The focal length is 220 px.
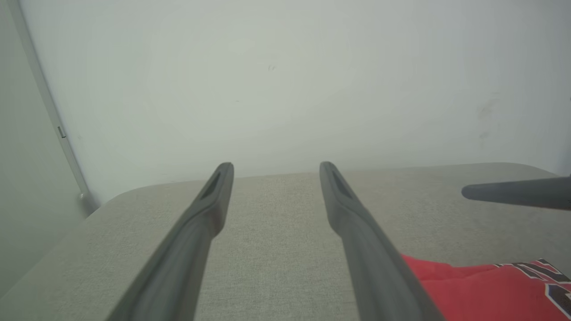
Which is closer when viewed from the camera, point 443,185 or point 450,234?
point 450,234

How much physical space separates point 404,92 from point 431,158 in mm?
268

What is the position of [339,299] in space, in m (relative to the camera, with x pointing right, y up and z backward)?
(0.060, -0.164, -0.240)

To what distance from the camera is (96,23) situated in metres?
0.562

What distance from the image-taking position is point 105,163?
2.359ft

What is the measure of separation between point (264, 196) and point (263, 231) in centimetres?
10.3

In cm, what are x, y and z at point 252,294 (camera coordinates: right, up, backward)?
(-3.8, -16.3, -24.9)

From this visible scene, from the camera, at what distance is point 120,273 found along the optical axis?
0.280 meters

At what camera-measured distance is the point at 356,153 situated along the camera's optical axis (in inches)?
29.33

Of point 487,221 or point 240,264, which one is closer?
point 240,264

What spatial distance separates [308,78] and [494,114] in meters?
0.667

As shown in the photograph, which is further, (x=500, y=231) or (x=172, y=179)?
(x=172, y=179)

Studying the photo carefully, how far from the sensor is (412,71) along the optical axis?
660 mm

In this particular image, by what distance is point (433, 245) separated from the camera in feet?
0.977

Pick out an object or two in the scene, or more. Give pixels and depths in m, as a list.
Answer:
- garment (482, 290): 0.214 m

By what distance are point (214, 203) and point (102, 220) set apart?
1.548ft

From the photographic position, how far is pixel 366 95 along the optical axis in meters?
0.678

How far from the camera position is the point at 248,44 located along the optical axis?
1.994 ft
